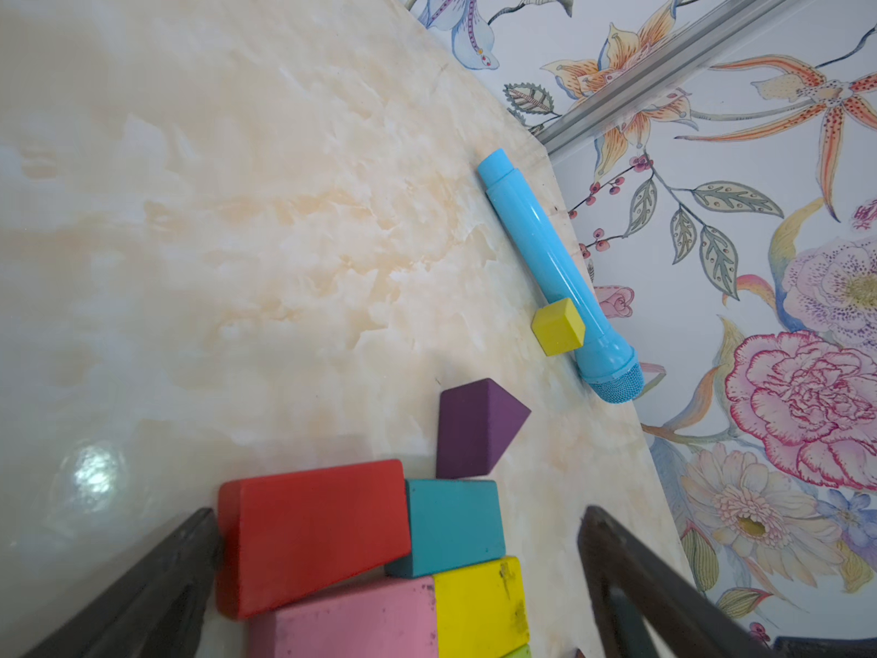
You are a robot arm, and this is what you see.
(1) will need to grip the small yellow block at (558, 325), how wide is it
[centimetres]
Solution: Something like 3.7 centimetres.
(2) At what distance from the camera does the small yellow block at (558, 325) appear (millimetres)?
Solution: About 289 millimetres.
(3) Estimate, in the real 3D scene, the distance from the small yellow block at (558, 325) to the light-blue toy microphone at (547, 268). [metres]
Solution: It's about 0.050 metres.
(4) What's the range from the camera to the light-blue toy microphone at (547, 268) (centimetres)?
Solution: It's about 31.2 centimetres away.
